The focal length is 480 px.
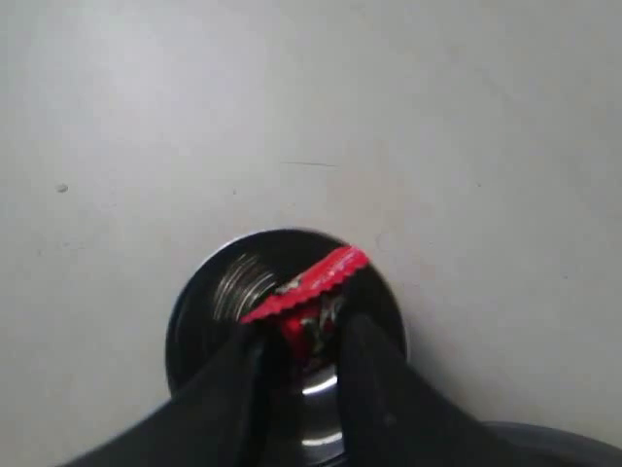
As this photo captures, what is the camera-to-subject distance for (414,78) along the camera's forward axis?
0.23 meters

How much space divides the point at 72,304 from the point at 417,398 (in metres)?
0.19

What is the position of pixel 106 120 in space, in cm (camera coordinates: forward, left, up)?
(23.4, 9.9, 4.5)

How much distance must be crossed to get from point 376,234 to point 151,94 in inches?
5.07

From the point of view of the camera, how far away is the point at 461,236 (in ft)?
0.69

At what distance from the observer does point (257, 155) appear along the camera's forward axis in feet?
0.74

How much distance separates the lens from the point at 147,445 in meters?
0.06

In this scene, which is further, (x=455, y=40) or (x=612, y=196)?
(x=455, y=40)

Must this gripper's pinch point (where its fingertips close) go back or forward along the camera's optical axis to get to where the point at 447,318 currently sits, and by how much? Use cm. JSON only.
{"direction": "forward", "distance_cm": 8.5}

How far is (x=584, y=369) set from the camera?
0.649ft

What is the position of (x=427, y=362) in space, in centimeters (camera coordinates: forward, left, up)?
(20.2, -4.9, -6.3)

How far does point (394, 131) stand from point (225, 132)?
0.261ft

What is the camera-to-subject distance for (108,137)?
23.2cm

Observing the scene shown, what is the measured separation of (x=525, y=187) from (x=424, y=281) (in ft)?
0.20

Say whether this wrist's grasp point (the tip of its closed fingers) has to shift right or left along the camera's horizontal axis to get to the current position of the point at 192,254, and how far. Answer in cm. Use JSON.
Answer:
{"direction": "left", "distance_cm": 5.2}

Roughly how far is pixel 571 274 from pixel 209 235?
0.521 feet

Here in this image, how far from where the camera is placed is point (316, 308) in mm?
110

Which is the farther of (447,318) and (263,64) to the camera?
(263,64)

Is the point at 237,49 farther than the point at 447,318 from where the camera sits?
Yes

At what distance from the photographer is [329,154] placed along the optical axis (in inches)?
8.80

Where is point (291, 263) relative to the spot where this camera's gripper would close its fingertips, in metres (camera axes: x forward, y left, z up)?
(0.023, 0.005, 0.017)

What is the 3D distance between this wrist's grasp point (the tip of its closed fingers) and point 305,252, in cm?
3.0

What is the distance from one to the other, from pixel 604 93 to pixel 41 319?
0.900 ft

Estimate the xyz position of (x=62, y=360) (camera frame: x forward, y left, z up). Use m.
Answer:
(0.210, 0.108, -0.064)

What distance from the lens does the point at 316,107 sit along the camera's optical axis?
22.9 centimetres
